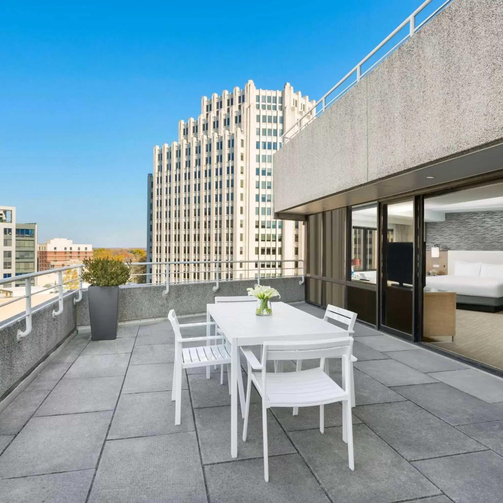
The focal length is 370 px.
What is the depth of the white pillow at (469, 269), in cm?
522.7
